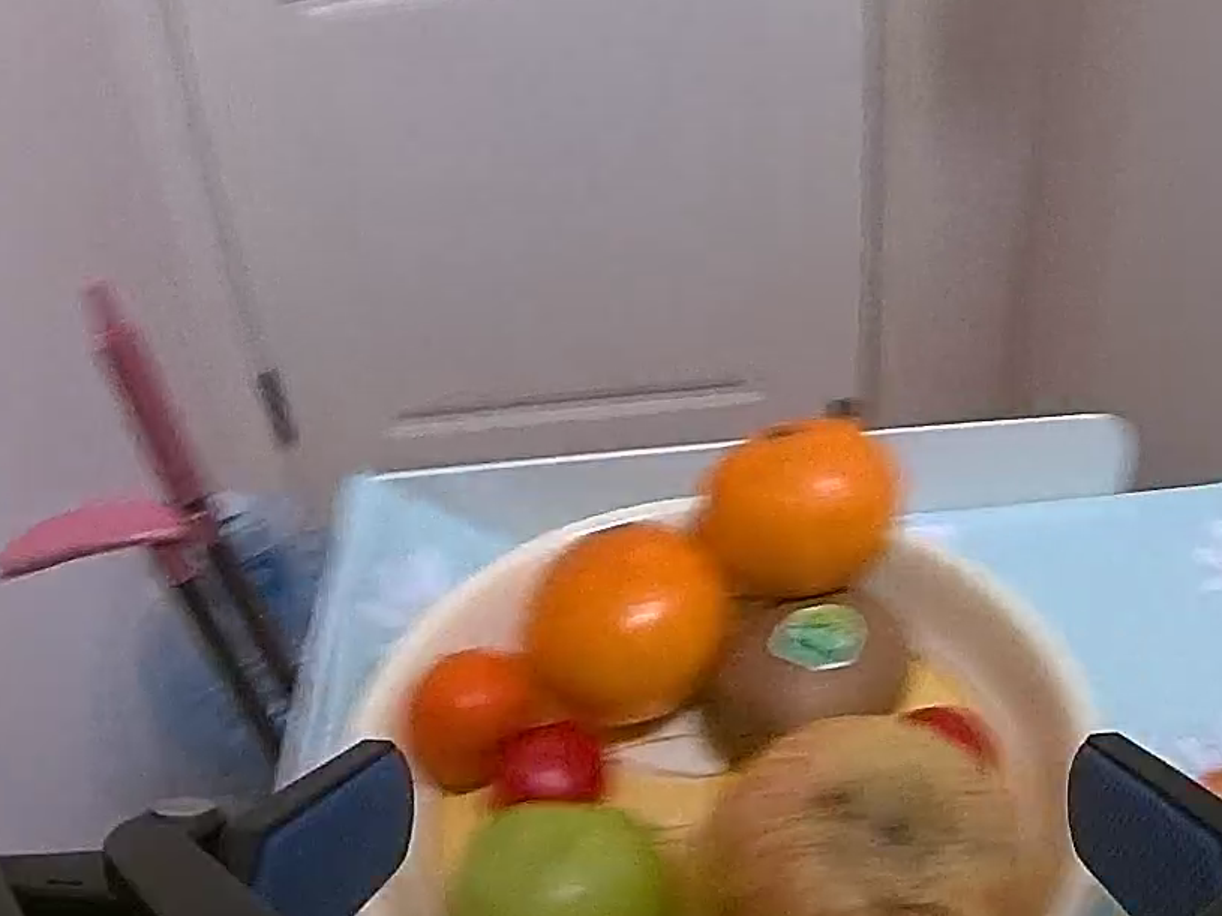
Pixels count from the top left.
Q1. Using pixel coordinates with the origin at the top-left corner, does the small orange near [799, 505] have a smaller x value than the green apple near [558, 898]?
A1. no

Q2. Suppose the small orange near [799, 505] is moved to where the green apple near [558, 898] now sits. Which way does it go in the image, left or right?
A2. left

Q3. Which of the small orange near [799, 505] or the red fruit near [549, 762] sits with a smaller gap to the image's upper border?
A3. the small orange

